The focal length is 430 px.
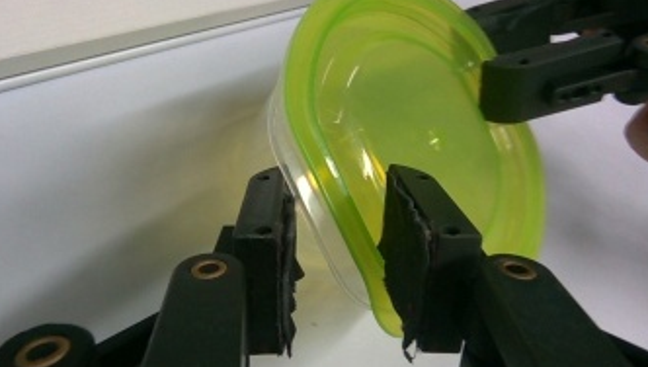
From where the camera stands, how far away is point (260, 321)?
0.078 meters

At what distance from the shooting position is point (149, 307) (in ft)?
0.417

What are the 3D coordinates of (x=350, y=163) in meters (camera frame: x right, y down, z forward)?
(0.008, -0.006, 0.131)

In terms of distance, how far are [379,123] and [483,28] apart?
5.9 cm

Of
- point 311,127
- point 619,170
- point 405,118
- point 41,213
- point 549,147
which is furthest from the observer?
point 619,170

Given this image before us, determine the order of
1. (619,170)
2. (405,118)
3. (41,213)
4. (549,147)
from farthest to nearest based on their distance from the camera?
(619,170) > (549,147) > (405,118) > (41,213)

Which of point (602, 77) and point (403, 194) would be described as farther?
point (602, 77)

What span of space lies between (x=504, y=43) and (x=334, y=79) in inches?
3.18

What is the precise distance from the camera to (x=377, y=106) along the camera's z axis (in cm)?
14.5

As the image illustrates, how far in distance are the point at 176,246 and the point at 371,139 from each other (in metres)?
0.075

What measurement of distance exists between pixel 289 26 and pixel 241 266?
0.612 ft

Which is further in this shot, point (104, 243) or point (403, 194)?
point (104, 243)

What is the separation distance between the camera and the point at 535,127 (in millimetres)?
302

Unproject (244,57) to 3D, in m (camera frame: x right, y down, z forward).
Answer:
(-0.038, -0.060, 0.201)

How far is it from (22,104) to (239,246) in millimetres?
115

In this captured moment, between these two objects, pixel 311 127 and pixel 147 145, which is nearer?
pixel 311 127

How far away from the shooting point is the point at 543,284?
70 millimetres

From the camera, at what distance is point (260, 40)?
8.40 inches

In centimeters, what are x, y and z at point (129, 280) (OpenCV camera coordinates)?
(-6.1, 3.0, 12.8)

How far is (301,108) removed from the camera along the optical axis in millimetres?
100

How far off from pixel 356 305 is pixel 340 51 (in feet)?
0.305

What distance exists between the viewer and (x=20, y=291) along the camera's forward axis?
4.43 inches

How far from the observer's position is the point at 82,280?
4.79 inches
